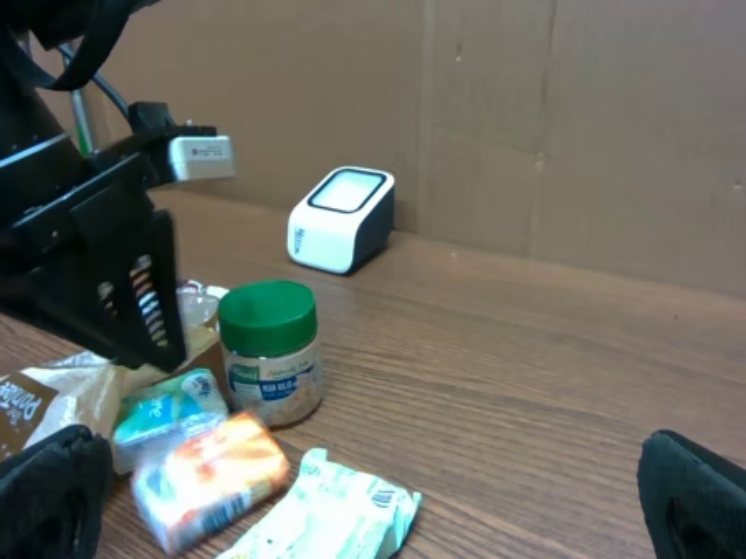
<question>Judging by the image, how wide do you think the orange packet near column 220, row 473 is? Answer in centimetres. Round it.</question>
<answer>5</answer>
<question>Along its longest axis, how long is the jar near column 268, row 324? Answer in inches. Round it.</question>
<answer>4</answer>
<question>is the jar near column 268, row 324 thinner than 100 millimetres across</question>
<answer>yes</answer>
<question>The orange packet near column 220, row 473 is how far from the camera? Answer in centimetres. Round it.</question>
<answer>30</answer>
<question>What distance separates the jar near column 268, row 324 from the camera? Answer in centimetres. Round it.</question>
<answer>34</answer>
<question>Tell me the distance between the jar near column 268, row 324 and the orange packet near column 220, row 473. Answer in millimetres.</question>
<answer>90</answer>
